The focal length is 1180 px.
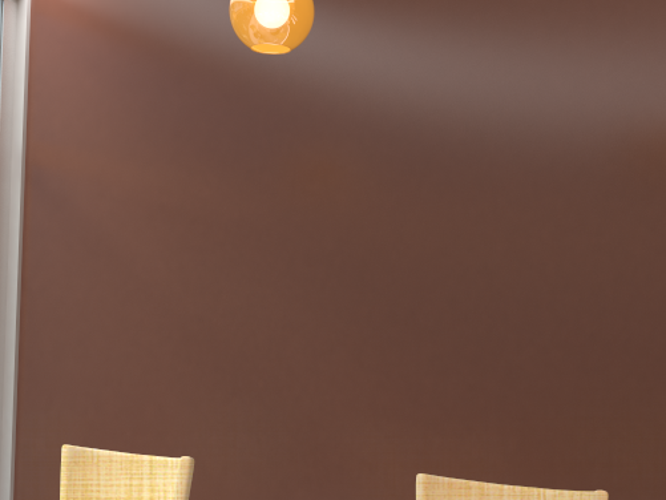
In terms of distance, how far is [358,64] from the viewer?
5.74 meters

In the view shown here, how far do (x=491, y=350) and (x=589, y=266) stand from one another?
0.59 metres

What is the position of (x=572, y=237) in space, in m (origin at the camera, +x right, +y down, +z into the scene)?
(1.01, -0.05, 4.96)

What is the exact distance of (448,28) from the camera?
5.46 metres

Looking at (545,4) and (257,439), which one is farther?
(257,439)

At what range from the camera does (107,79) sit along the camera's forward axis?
6.59 m

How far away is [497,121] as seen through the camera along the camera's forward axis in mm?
5256

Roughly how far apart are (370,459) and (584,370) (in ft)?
3.87

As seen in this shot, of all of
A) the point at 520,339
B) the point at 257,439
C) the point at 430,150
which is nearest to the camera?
the point at 520,339

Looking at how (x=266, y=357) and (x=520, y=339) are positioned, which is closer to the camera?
(x=520, y=339)

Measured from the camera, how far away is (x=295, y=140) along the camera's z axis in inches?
233

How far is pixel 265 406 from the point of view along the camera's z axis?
5.86 meters

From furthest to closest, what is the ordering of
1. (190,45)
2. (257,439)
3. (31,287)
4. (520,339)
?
(31,287)
(190,45)
(257,439)
(520,339)

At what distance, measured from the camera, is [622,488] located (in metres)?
4.69

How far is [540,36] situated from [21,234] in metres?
3.25

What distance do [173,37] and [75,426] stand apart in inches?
85.6

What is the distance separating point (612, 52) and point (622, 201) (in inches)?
24.6

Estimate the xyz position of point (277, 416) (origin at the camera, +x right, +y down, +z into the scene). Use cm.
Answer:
(-28, 83, 581)

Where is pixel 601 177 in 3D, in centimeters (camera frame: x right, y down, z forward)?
(111, -30, 490)

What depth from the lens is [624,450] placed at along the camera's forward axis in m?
4.70

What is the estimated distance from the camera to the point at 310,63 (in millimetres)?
5901

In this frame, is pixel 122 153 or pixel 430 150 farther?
pixel 122 153

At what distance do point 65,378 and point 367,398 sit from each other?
1.94m
